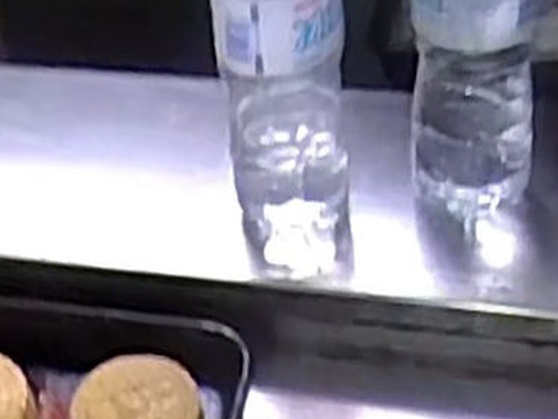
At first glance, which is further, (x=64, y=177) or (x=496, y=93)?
(x=64, y=177)

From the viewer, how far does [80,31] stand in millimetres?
1436

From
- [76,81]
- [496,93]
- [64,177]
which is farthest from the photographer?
[76,81]

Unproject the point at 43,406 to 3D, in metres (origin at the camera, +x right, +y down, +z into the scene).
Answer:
(-0.128, 0.107, 0.655)

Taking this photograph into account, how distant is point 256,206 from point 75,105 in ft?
0.58

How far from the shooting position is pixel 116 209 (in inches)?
26.79

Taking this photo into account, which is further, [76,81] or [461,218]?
[76,81]

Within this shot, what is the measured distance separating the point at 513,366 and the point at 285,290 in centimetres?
12.9

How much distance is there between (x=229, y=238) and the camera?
26.79 inches

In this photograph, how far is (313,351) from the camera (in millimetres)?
686

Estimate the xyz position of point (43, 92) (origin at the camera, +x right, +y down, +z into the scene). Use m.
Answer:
(-0.154, -0.077, 0.783)

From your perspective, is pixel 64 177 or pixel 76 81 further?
pixel 76 81

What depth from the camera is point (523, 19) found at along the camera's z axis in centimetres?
59.4

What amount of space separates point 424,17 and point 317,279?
0.16 metres

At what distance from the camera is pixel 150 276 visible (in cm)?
67.5

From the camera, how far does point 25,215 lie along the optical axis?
27.25 inches

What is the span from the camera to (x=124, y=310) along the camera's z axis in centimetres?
65.8

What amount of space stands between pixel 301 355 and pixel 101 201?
14.3 centimetres

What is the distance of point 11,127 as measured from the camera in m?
0.78

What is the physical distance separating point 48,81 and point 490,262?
0.31m

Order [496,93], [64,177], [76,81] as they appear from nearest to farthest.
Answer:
[496,93], [64,177], [76,81]

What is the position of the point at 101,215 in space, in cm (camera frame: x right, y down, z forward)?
(-10.1, 0.3, 68.1)

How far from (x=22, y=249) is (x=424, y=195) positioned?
0.752ft
